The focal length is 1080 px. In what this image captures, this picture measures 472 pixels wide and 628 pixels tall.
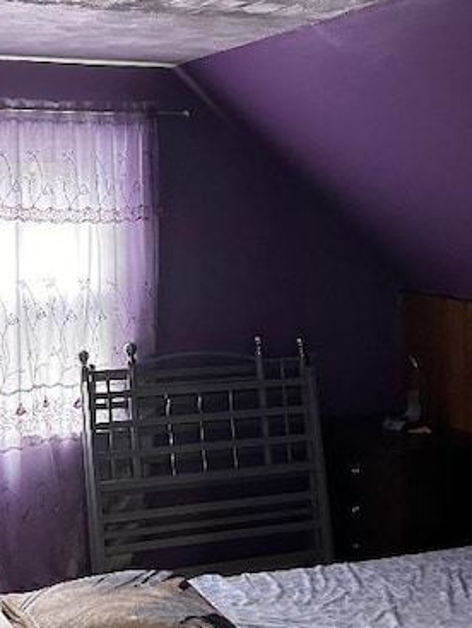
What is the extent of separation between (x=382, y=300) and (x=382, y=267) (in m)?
0.15

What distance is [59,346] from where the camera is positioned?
4.49 m

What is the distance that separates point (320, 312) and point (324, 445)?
2.01 feet

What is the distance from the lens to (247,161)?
16.1 ft

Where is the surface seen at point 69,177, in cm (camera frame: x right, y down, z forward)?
(-69, -57, 443)

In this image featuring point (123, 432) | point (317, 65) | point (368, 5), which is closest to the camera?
point (368, 5)

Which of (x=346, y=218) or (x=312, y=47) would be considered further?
(x=346, y=218)

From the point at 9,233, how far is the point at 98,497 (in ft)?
3.73

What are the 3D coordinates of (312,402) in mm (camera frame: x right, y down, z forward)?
(326, 386, 4838)

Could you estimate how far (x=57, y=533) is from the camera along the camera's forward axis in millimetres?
4572

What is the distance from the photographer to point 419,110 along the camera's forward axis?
3.69 metres

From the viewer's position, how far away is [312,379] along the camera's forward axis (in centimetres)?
484

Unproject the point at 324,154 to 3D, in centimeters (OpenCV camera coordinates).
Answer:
(36, -66, 455)

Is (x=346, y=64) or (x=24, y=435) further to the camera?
(x=24, y=435)

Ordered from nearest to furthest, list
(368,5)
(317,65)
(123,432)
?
(368,5)
(317,65)
(123,432)

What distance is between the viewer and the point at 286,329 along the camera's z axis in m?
5.05

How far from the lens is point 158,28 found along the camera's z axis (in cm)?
362

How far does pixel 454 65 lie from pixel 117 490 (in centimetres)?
220

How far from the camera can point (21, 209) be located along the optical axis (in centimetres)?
434

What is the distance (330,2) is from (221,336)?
204 cm

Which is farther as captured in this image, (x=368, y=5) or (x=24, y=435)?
(x=24, y=435)

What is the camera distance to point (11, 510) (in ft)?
14.7

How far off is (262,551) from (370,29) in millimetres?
2599
